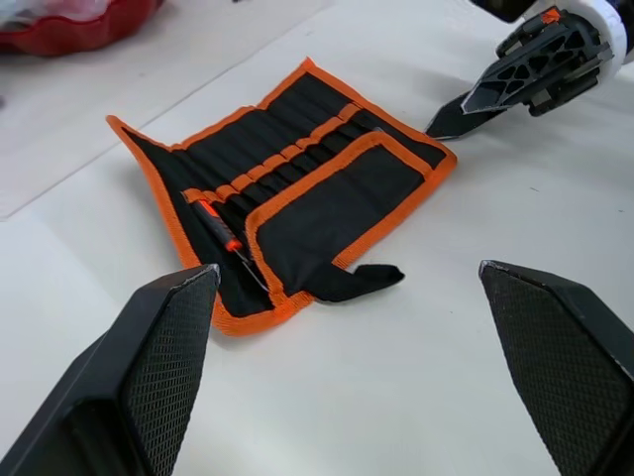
Operator: Distance from camera: which is greater, the point at [160, 201] or the point at [187, 168]? Tell me briefly.
Robot: Looks like the point at [187, 168].
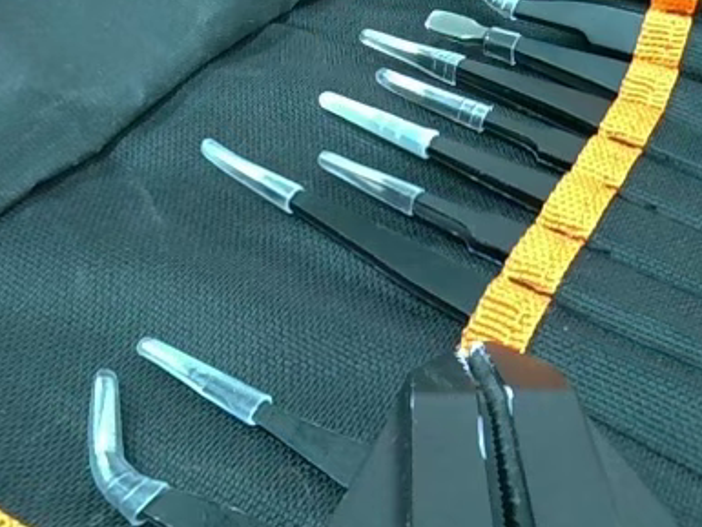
Operator: Distance from camera: which is greater, the point at [181, 30] or the point at [318, 365]? Tell me briefly.
Robot: Looks like the point at [181, 30].
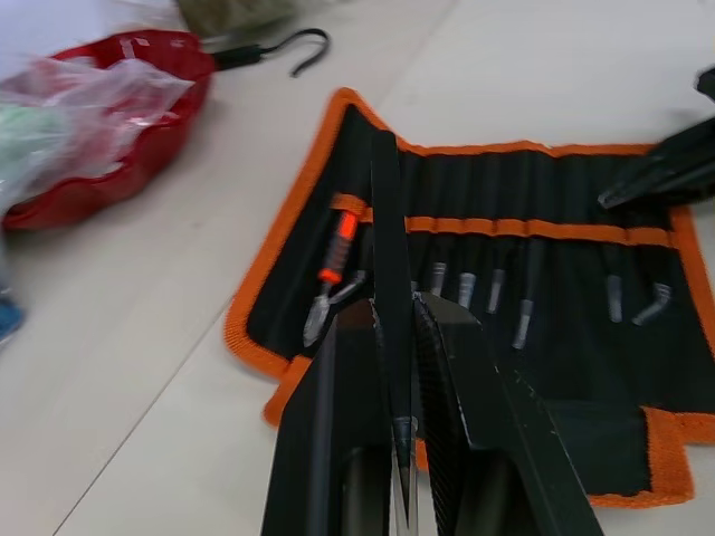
Operator: Distance from camera: which is greater, the point at [248, 307] or the point at [423, 210]? Tell me briefly.
Robot: Looks like the point at [423, 210].
